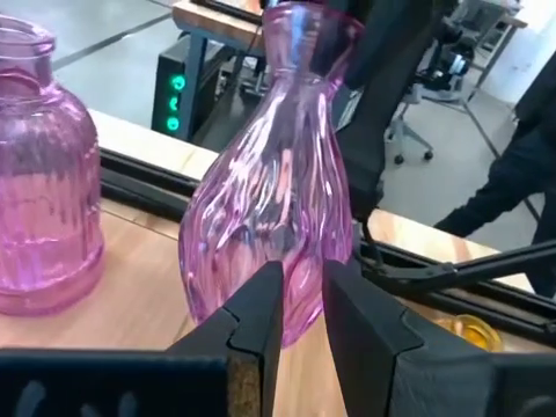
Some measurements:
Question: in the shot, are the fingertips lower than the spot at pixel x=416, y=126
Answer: Yes.

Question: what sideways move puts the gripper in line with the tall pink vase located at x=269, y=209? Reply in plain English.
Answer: The side-to-side move that centers the gripper on the tall pink vase located at x=269, y=209 is 1.1cm to the left.

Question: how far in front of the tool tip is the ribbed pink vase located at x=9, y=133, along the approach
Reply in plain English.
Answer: Only counting the approach direction, the ribbed pink vase located at x=9, y=133 is forward of the fingertip plane by 4.1cm.

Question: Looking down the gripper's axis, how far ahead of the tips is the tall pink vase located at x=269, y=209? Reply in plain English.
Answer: For the fingertips to be even with the tall pink vase located at x=269, y=209, the arm must advance 1.2cm.

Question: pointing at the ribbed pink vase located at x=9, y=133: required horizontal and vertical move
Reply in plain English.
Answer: To point right at the ribbed pink vase located at x=9, y=133, I need to shift 10.7cm to the left and 3.6cm up.

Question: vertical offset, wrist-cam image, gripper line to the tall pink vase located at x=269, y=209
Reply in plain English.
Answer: Looking through the wrist camera, the vertical separation between the gripper's forward line and the tall pink vase located at x=269, y=209 is 1.7cm up.

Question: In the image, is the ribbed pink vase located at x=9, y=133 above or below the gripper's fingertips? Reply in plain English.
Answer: In the image, the ribbed pink vase located at x=9, y=133 is above the gripper's fingertips.

